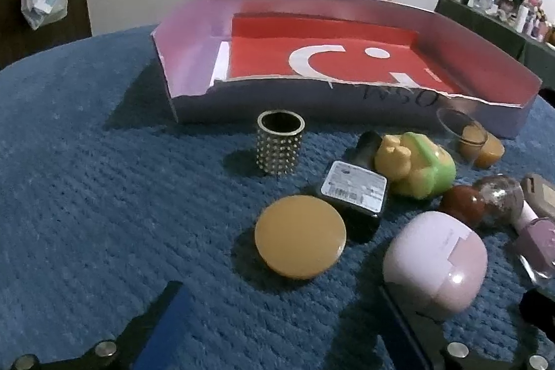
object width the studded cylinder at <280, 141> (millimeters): 23
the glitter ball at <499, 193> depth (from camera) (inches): 6
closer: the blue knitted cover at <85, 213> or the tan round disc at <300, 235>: tan round disc
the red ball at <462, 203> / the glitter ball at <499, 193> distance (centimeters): 3
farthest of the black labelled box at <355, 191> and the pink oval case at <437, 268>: black labelled box
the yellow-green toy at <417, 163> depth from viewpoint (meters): 0.15
